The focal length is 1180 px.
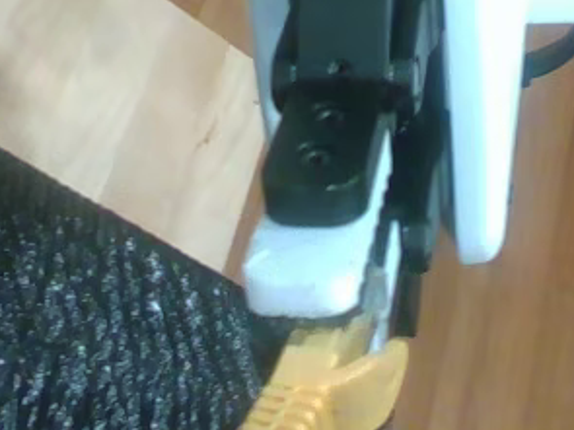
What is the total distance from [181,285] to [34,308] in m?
0.08

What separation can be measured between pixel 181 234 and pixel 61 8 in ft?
0.48

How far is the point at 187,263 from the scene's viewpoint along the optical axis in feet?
1.88

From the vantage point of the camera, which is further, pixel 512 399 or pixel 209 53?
pixel 512 399

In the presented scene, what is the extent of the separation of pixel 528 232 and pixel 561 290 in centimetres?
11.8

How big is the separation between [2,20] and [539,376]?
1493mm

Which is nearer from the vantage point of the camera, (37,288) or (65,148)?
(37,288)

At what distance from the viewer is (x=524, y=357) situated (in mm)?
1970

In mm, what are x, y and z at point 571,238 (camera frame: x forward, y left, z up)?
(2101, -501, -41)

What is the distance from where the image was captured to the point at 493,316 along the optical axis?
194.6 centimetres

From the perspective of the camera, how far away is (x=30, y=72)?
653 millimetres

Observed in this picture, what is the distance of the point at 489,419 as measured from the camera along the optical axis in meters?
1.89

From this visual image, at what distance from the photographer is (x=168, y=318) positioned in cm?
55.6

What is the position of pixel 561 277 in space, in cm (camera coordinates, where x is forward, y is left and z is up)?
(206.5, -47.4, -10.7)

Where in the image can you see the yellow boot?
(323, 403)

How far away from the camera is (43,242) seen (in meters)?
0.53

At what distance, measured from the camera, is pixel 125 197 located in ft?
2.19

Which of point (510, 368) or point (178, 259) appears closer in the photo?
point (178, 259)
